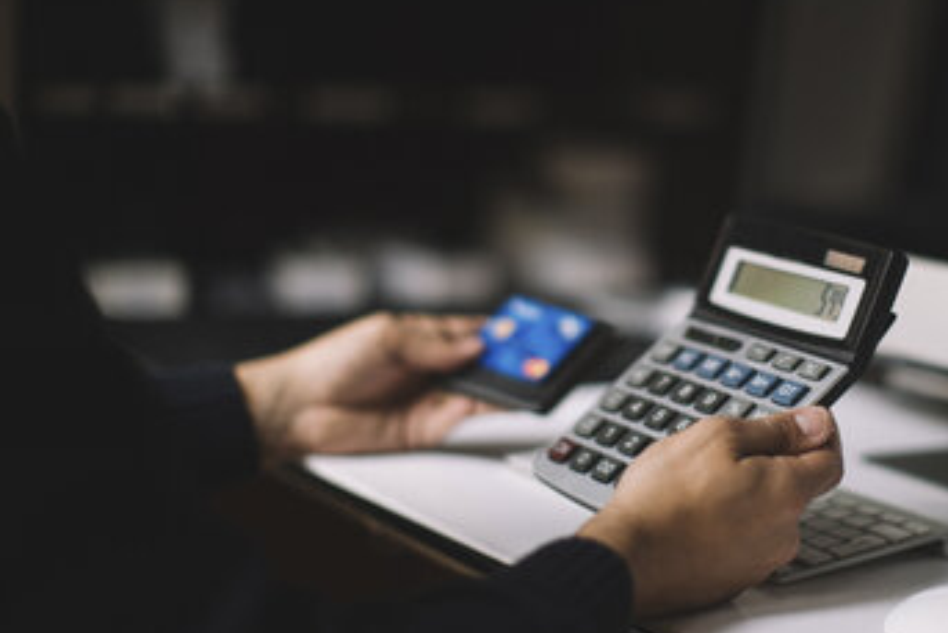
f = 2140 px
camera depth of the computer keyboard at 860,534:
45 in
camera depth of the blue credit card at 532,338:
51 in
camera depth of the surface at 645,490:
42 in
